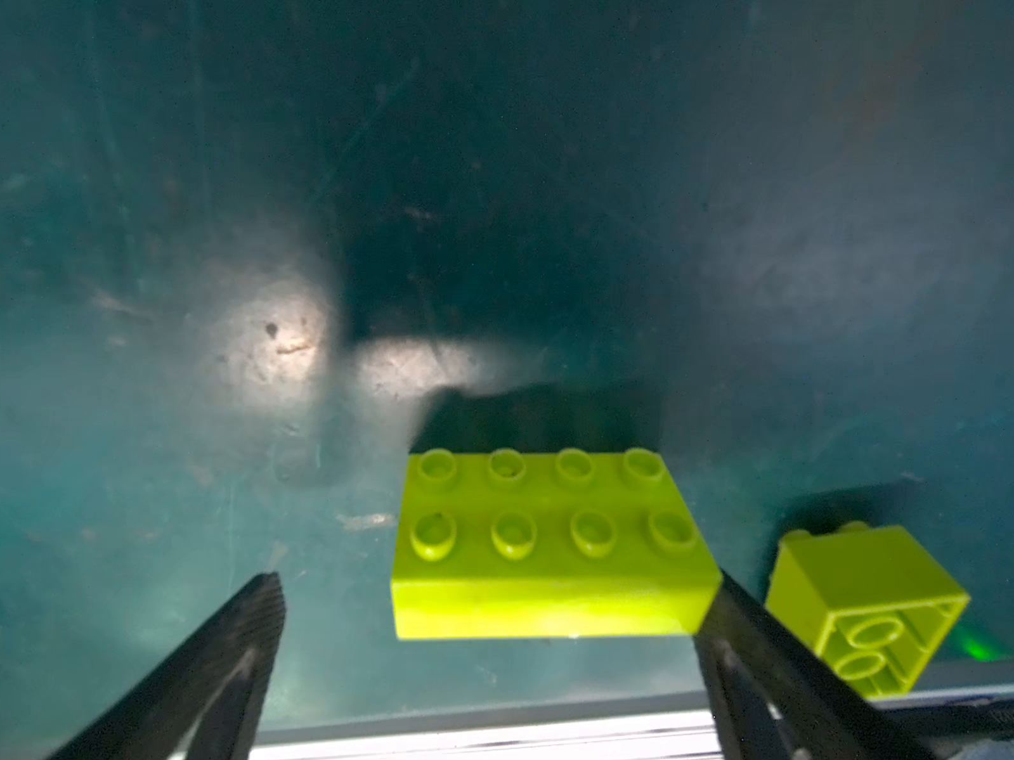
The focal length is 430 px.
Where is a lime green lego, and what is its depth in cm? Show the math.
Pixel: (545, 545)
Endpoints: (397, 544), (702, 540)
Apparent size = √((702 − 397)² + (544 − 540)²) = 305 px
Physical size ≈ 6.0 cm
Depth = focal length × physical size / apparent size = 430 × 6.0 / 305 = 8.5 cm
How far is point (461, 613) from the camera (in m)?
0.084
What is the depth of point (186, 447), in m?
0.105
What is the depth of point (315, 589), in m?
0.134
